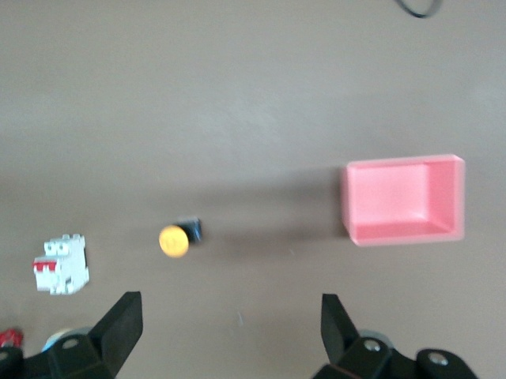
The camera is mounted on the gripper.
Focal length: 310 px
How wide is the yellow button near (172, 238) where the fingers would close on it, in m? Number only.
0.038
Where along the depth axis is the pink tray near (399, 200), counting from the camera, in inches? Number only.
18.3
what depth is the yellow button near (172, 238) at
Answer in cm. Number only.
39.8
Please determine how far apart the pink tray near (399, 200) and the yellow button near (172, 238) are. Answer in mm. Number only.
338
